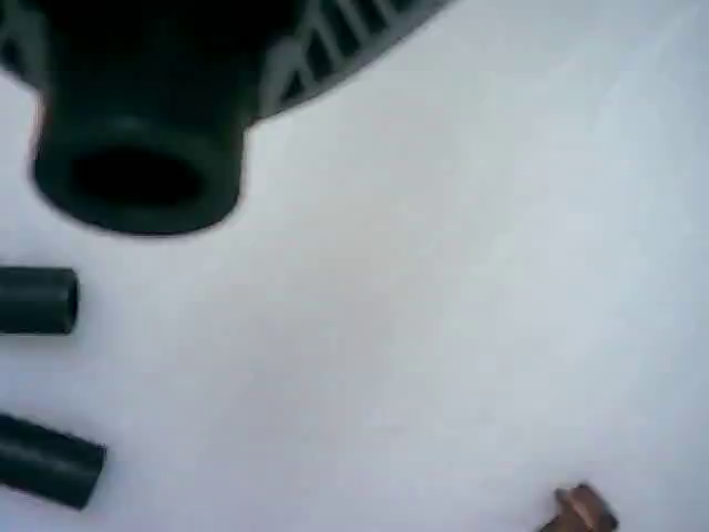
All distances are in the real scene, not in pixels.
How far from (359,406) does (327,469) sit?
0.127ft

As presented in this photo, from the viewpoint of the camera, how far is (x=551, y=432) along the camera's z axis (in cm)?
29.9

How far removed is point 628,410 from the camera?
0.305 m

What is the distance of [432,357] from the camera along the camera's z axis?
1.004 feet

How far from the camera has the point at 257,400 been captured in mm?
293

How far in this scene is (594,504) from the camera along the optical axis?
280mm

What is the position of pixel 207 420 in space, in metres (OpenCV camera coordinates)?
(-0.080, 0.093, 0.288)

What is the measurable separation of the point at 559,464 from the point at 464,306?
0.105m

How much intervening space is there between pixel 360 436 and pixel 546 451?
4.31 inches

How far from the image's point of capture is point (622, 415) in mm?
304

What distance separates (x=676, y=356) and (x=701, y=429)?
1.77 inches

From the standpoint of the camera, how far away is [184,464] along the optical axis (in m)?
0.281

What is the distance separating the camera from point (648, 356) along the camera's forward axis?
31.5 cm

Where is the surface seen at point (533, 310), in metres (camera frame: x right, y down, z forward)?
(0.117, 0.033, 0.318)

